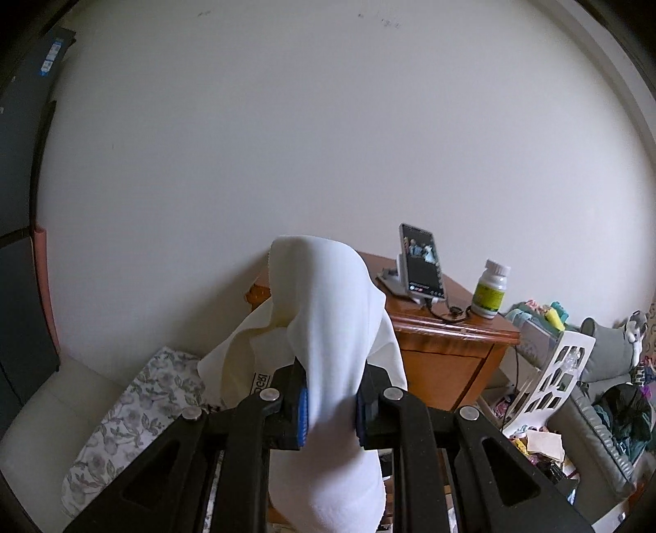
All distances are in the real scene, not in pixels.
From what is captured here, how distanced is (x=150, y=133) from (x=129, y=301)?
0.63 metres

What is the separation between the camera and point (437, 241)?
70.9cm

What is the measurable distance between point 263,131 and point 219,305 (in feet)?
1.81

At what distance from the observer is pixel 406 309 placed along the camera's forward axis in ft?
1.18

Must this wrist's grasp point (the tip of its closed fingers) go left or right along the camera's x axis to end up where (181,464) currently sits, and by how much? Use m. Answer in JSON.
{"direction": "left", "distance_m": 0.037}

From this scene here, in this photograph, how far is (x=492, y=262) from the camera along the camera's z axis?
386mm

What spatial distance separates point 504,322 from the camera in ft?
1.29

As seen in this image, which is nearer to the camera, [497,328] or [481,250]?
[497,328]

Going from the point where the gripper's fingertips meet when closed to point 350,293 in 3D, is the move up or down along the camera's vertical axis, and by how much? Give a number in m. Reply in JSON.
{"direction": "up", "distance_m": 0.030}

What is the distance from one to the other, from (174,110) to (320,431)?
35.77 inches

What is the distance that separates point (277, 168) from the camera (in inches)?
25.17

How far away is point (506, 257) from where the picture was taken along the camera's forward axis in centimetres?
72.8

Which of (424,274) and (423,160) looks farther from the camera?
(423,160)

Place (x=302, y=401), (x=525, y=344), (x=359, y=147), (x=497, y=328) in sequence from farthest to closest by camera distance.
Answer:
(x=525, y=344) > (x=359, y=147) > (x=497, y=328) > (x=302, y=401)

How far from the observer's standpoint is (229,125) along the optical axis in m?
0.59

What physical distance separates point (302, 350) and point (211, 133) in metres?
0.76

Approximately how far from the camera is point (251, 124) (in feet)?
1.94

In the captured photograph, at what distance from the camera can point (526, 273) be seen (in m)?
0.75

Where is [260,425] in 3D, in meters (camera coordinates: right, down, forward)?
(-0.019, 0.042, 0.063)

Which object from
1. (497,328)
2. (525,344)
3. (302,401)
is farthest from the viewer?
(525,344)

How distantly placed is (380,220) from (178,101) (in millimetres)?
760

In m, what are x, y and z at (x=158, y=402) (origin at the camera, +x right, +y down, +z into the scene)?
(-0.500, 0.358, 0.562)

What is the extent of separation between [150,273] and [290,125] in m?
0.67

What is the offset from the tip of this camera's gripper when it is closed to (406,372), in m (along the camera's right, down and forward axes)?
(0.137, 0.123, 0.272)

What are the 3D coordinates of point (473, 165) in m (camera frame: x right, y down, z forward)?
(0.458, -0.364, 0.628)

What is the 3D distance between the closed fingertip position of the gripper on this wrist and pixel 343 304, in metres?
0.04

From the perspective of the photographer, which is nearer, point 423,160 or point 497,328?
point 497,328
